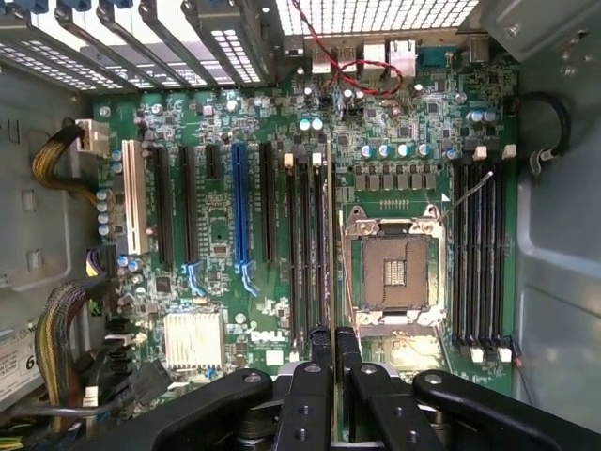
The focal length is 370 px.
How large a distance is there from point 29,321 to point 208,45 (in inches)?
7.97

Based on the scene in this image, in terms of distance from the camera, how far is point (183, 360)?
29.0cm

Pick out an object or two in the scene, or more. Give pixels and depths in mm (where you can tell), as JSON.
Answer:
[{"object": "socket", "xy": [394, 272], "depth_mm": 281}, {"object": "ram", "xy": [331, 244]}]

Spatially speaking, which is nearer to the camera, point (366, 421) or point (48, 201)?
point (366, 421)

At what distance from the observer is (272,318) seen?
11.50 inches

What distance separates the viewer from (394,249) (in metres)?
0.280

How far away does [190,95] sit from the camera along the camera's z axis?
0.282m

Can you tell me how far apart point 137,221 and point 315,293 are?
0.145m

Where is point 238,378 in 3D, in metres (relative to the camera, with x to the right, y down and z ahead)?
(-0.017, 0.040, 0.100)

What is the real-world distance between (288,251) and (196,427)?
20.4 centimetres

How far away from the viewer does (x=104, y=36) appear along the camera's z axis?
0.189 m

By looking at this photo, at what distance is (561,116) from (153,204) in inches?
11.11

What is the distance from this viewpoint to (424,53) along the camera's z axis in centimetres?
25.8

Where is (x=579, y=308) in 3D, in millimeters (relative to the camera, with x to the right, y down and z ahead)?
(161, 45, 210)

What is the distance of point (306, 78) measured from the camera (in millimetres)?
274

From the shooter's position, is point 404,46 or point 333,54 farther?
point 333,54

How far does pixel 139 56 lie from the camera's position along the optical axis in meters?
0.217
